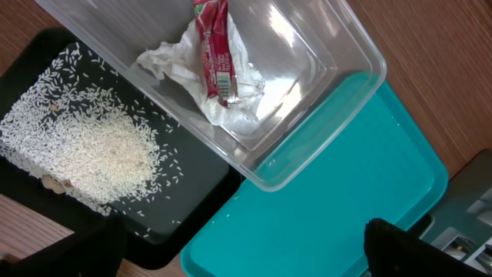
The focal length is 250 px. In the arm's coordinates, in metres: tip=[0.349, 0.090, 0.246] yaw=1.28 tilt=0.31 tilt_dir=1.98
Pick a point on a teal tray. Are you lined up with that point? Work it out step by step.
Teal tray: pixel (284, 233)
Going straight down, the gripper lands at: (203, 120)
Gap right in the image: about 0.126 m
Gap up in the image: about -0.198 m
Image right, in the arm's axes = (cos(yaw), sin(yaw)) = (cos(1.28), sin(1.28)) = (0.287, 0.958)
Image up, in the arm's axes = (-sin(yaw), cos(yaw)) = (-0.958, 0.287)
Move = gap right * image right + gap up * image up = 0.126 * (0.287, 0.958) + (-0.198) * (-0.958, 0.287) = (0.226, 0.064) m
Target = tip + move = (0.349, 0.090) + (0.226, 0.064) = (0.575, 0.154) m
Distance to move = sqrt(0.226^2 + 0.064^2) = 0.235 m
Lined up (within 0.02 m)? 0.235 >= 0.02, so no
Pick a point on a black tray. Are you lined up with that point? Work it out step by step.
Black tray: pixel (151, 251)
Going straight down, the gripper lands at: (203, 120)
Gap right in the image: about -0.081 m
Gap up in the image: about -0.192 m
Image right, in the arm's axes = (cos(yaw), sin(yaw)) = (cos(1.28), sin(1.28)) = (0.287, 0.958)
Image up, in the arm's axes = (-sin(yaw), cos(yaw)) = (-0.958, 0.287)
Move = gap right * image right + gap up * image up = -0.081 * (0.287, 0.958) + (-0.192) * (-0.958, 0.287) = (0.161, -0.133) m
Target = tip + move = (0.349, 0.090) + (0.161, -0.133) = (0.510, -0.043) m
Distance to move = sqrt(0.161^2 + (-0.133)^2) = 0.209 m
Lined up (within 0.02 m)? 0.209 >= 0.02, so no
